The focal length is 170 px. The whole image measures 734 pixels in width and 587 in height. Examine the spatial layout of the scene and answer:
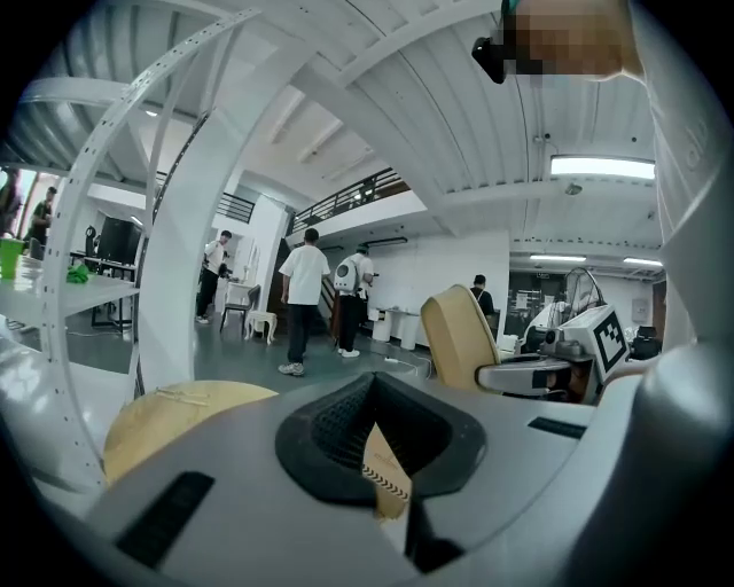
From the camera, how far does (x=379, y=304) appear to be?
4445 millimetres

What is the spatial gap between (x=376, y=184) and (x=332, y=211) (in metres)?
1.549

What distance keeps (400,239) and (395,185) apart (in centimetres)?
120.0

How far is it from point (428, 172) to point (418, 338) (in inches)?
124.97

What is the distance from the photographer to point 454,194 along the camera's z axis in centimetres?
222.8

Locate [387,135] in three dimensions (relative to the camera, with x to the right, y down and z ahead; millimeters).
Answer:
(175, -1544, 1383)

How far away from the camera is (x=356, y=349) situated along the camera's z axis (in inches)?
116.99

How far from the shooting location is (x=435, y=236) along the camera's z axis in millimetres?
3710

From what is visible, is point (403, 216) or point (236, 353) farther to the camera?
point (403, 216)

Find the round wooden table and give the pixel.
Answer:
[173, 413]

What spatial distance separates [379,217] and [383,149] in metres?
1.741

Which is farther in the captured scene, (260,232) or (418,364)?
(260,232)

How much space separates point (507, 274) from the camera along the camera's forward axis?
2.696 meters

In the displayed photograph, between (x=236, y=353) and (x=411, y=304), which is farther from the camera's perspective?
(x=411, y=304)

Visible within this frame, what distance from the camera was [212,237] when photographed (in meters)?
4.229

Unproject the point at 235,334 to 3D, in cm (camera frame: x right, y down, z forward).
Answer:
(-209.4, 69.8, 226.4)

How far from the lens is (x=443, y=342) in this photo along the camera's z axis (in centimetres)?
20.4

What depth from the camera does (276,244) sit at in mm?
2547
